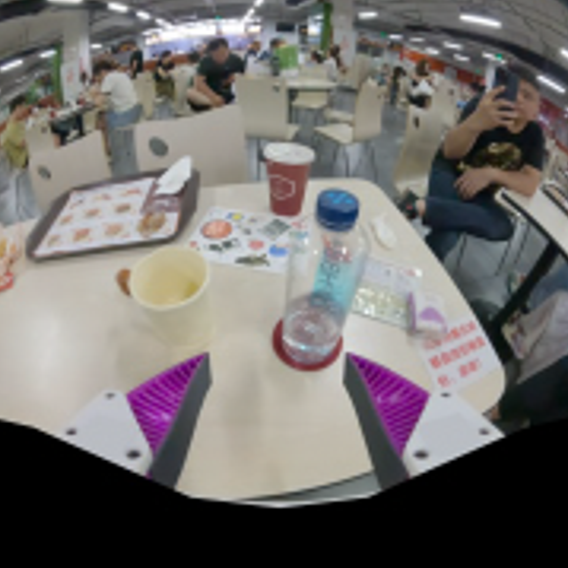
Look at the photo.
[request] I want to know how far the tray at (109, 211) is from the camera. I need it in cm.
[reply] 51.0 centimeters
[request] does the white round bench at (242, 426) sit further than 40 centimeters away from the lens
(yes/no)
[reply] No
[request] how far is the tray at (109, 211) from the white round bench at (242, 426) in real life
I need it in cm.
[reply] 52.0 centimeters
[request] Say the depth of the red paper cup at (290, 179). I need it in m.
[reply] 0.458 meters
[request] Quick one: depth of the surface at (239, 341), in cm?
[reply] 34.6 centimeters
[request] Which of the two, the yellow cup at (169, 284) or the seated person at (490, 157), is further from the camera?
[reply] The seated person
